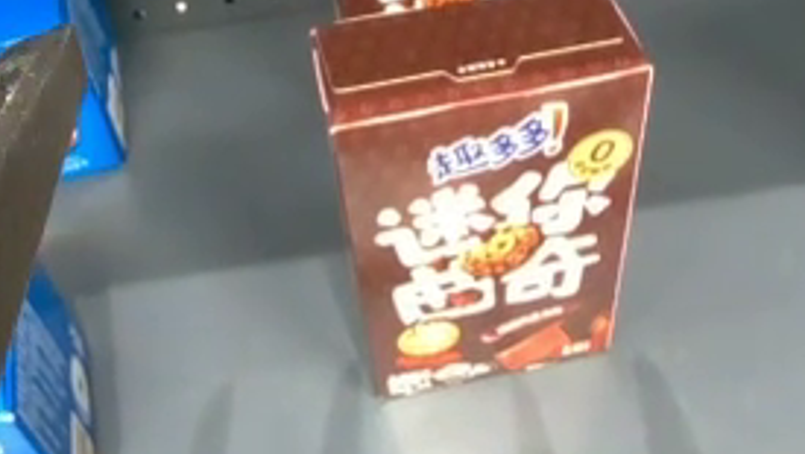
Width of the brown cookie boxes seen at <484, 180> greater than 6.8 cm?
Yes.

